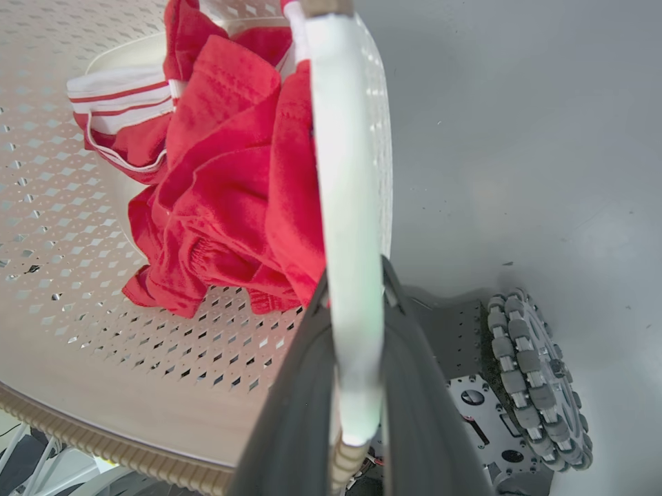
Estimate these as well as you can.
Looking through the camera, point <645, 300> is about 22 centimetres away.
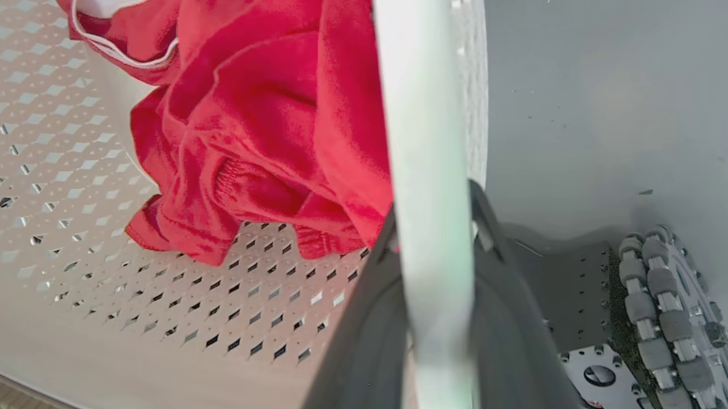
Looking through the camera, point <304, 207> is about 21 centimetres away.
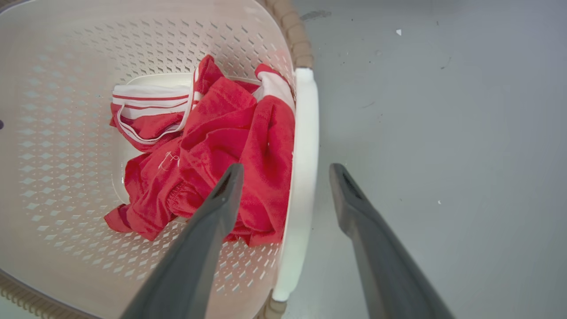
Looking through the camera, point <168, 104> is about 27 centimetres away.
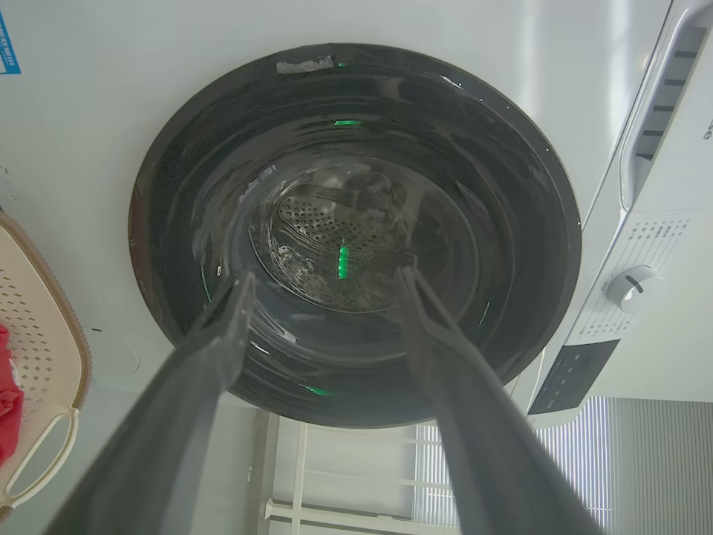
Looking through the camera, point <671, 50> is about 31 centimetres away.
